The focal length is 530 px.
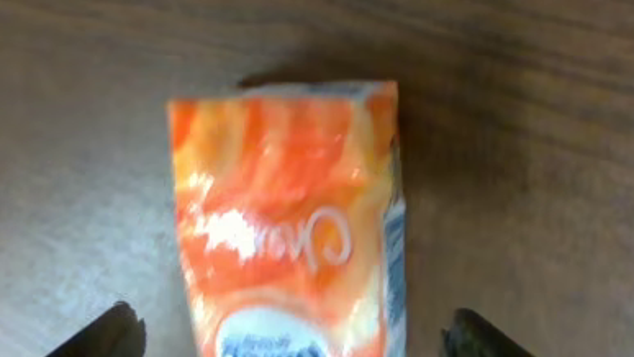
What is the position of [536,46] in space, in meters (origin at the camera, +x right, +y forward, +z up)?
(0.046, 0.112, 0.028)

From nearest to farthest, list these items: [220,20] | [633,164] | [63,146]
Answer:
[633,164] < [220,20] < [63,146]

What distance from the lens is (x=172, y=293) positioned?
0.18m

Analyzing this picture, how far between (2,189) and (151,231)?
0.09m

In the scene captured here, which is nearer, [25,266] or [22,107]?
[22,107]

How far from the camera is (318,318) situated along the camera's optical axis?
0.398 ft

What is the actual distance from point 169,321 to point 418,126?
0.12 meters

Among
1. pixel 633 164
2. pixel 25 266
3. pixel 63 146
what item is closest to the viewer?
pixel 633 164

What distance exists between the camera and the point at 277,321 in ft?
0.41

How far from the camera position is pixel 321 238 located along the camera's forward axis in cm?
11.6

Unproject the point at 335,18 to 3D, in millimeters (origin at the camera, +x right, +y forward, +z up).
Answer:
(4, 131, 40)

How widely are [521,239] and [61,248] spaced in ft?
0.56

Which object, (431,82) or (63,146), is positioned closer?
(431,82)

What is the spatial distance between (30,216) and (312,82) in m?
0.15

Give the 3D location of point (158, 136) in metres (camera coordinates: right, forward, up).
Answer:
(-0.052, 0.170, 0.014)

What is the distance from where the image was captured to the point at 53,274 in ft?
0.71

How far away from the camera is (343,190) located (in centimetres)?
11.2

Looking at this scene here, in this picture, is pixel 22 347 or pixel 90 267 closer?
pixel 90 267

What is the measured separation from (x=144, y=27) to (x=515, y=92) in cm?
11.1

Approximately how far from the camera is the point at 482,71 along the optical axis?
118 millimetres

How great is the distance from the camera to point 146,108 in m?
0.17

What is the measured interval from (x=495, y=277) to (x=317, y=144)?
0.177 ft

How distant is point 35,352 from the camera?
23.7cm
